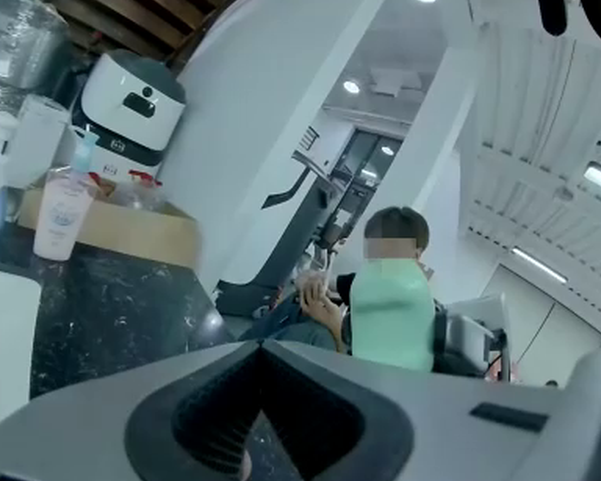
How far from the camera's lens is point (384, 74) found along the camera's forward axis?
431.7 centimetres

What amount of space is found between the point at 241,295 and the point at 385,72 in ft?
17.163

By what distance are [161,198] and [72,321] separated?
965 millimetres

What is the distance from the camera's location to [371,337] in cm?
13.9

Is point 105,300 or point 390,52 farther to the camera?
point 390,52

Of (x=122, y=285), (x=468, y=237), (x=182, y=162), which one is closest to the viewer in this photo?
(x=122, y=285)

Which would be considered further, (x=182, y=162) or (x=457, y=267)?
(x=457, y=267)

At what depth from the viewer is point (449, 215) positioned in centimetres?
586.8

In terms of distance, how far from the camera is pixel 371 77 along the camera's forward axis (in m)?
4.603

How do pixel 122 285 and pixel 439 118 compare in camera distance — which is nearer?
pixel 122 285

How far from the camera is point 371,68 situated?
4266 mm

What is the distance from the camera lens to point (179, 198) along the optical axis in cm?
103.4

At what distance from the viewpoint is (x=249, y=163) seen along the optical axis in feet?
2.665

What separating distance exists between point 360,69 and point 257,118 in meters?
5.102

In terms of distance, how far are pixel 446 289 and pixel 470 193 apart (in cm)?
300.3

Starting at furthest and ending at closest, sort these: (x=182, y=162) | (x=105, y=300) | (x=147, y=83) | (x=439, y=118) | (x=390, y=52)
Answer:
(x=390, y=52), (x=439, y=118), (x=182, y=162), (x=147, y=83), (x=105, y=300)

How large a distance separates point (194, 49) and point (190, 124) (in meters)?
1.170

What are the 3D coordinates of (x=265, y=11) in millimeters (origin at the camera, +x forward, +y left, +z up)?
(1118, 159, 1459)

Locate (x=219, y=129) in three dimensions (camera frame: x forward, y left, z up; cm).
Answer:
(99.0, 36.6, 52.5)

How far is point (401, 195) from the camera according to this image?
1.350 m

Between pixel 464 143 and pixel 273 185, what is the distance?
2.622 meters

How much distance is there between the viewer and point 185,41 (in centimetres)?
140.5

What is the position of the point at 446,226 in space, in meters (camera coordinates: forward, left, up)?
(5.878, -3.826, 0.321)
